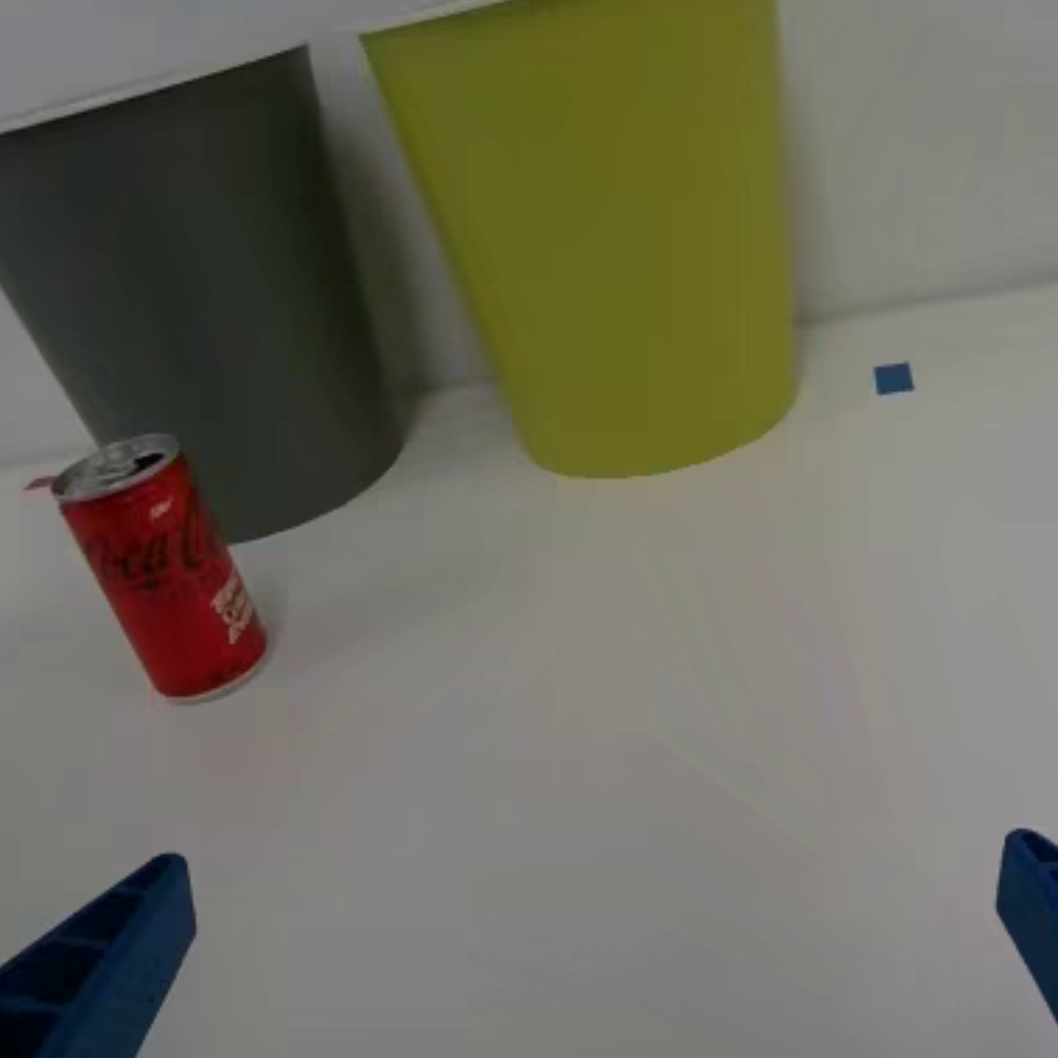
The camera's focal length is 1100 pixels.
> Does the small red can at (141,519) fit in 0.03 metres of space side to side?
No.
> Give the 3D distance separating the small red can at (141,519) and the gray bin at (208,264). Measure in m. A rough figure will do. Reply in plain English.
The distance is about 0.16 metres.
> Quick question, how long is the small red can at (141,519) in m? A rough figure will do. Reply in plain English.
I'd say 0.11 metres.
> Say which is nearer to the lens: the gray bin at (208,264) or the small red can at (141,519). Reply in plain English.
Looks like the small red can.
